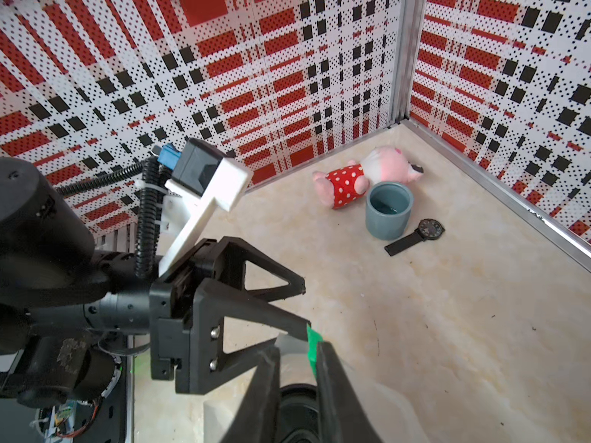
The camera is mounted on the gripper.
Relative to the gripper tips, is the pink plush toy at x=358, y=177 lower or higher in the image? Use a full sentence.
The pink plush toy at x=358, y=177 is higher in the image.
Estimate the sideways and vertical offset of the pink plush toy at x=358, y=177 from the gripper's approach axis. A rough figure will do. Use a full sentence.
The sideways and vertical offset from the gripper's axis to the pink plush toy at x=358, y=177 is 12 cm to the right and 6 cm down.
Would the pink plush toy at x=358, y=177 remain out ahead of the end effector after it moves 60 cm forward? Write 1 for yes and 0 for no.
0
